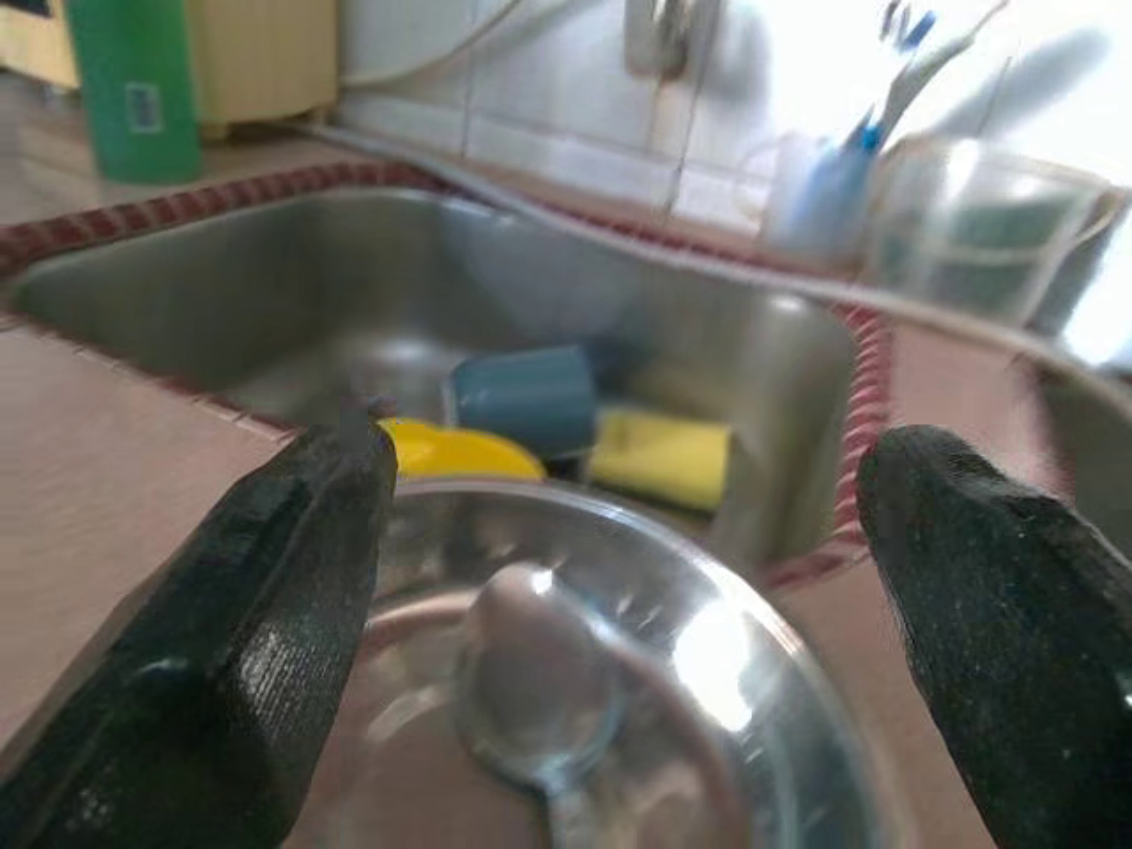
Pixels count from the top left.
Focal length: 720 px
After exchanging the positions of the sponge at [669, 458] and the spoon at [540, 699], would the camera see the spoon at [540, 699] as the nearer of the two?
no
Should the photographer's focus distance for the spoon at [540, 699] be set farther or nearer compared with that for the sponge at [669, 458]?
nearer
